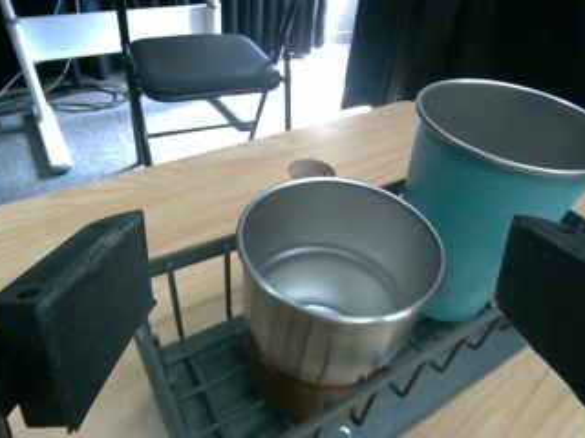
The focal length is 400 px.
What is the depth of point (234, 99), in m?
1.86
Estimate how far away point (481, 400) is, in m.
0.24
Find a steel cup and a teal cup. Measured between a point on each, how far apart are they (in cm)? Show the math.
Steel cup: pixel (339, 281), depth ≈ 19.1 cm
Teal cup: pixel (492, 183), depth ≈ 15.9 cm
Difference in the image plane ≈ 7.3 cm
Depth difference = 19.1 - 15.9 = 3.2 cm
Total distance = √(difference in the image plane² + depth difference²) = √(7.3² + 3.2²) = 8.0 cm
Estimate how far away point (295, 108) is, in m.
1.92
